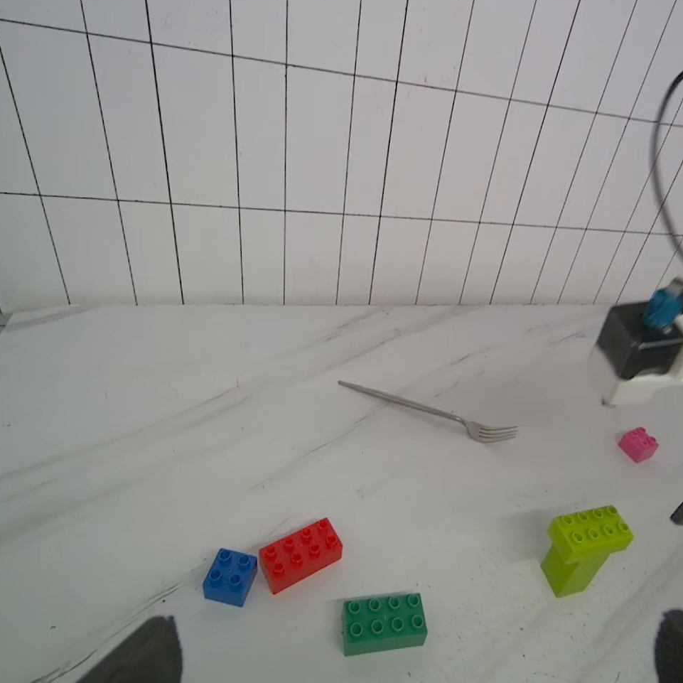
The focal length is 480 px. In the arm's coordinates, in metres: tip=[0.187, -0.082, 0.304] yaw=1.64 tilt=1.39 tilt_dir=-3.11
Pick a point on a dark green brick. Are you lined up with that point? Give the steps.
Dark green brick: at (383, 622)
Going straight down, the gripper lands: below the image
Offset right in the image: about 0.037 m
Offset up in the image: about 0.129 m
Image right, in the arm's axes = (cos(yaw), sin(yaw)) = (cos(1.64), sin(1.64)) = (-0.069, 0.998)
Image up, in the arm's axes = (-sin(yaw), cos(yaw)) = (-0.998, -0.069)
Move = offset right * image right + offset up * image up = 0.037 * (-0.069, 0.998) + 0.129 * (-0.998, -0.069) = (-0.131, 0.028) m
Target = tip + move = (0.187, -0.082) + (-0.131, 0.028) = (0.056, -0.054) m
Length of the move = sqrt((-0.131)^2 + 0.028^2) = 0.134 m
Lined up (within 0.02 m)? 0.134 >= 0.02, so no
